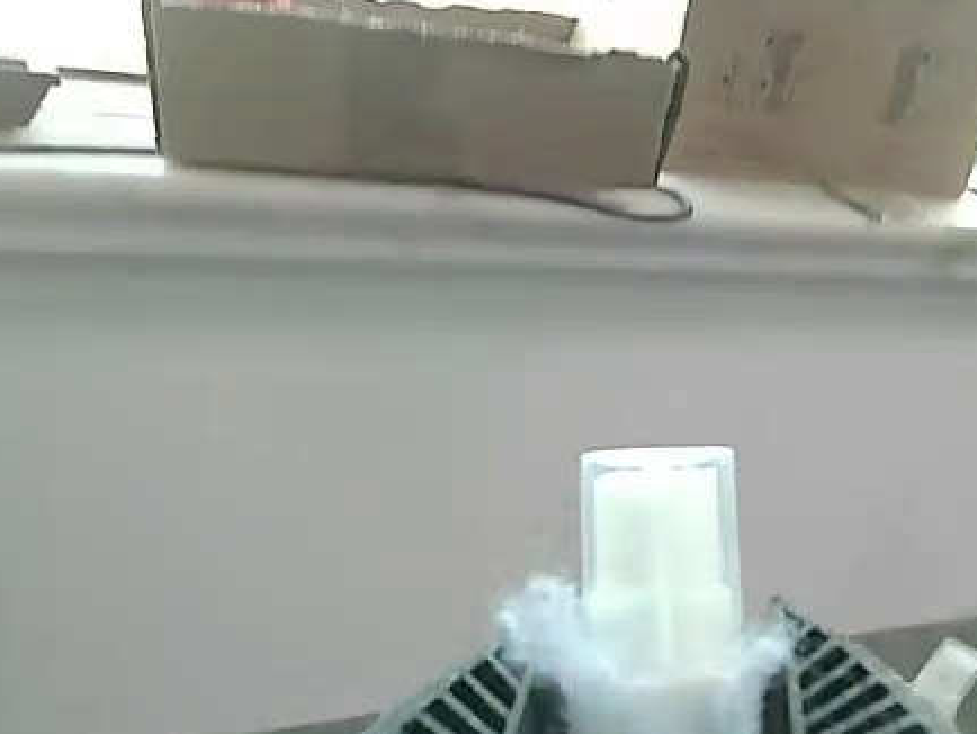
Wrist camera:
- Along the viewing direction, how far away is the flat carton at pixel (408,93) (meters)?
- Depth: 0.347 m.
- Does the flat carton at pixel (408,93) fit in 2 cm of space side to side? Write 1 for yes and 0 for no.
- 0
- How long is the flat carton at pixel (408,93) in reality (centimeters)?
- I'd say 17.7 cm.
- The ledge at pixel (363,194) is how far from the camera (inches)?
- Close to 14.2 in.
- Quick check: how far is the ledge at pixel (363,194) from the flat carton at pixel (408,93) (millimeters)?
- Roughly 38 mm.
